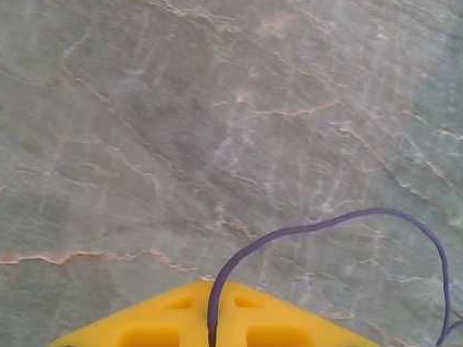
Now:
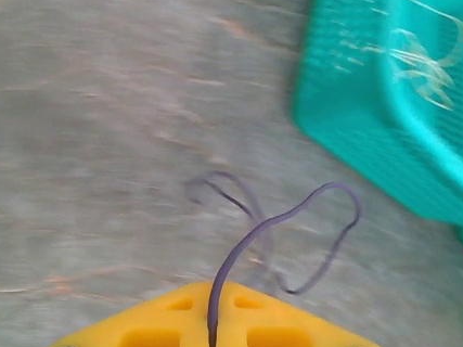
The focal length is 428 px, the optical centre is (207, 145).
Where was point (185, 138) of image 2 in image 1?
[427, 192]
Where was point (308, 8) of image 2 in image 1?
out of view
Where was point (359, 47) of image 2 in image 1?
out of view
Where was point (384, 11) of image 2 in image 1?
out of view
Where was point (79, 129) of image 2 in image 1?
[331, 163]
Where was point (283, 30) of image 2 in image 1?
out of view
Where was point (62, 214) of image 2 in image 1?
[305, 246]
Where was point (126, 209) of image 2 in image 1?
[362, 256]
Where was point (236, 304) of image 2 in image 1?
on the gripper
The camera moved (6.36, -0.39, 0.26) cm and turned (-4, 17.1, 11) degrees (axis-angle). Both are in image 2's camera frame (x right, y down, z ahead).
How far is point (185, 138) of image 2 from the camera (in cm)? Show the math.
In image 1: (427, 192)
Lens distortion: small
With the camera's turn undone = (427, 192) rotated by (4, -17.1, -11) degrees = (285, 132)
Parallax in x = 285 - 185 = 100 px
Pixels from centre = 285 - 207 = 78 px
Depth = (focal length * move right - pixels from centre * move ahead) / parallax = (428 * 6.36 - 78 * 0.26) / 100 = (2722.08 - 20.28) / 100 = 2701.8 / 100 = 27.0 cm
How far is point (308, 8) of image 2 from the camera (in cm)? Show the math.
In image 1: out of view, so can't triangulate
Depth: about 37.5 cm
